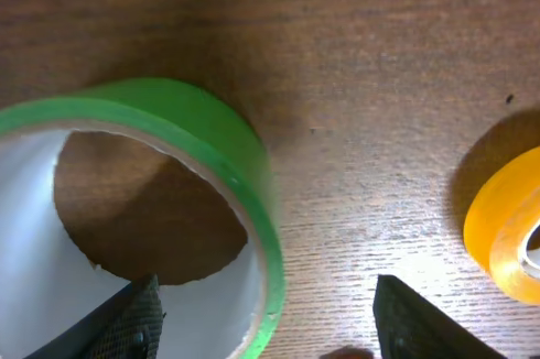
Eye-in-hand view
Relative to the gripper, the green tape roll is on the left.
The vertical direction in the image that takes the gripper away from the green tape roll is down.
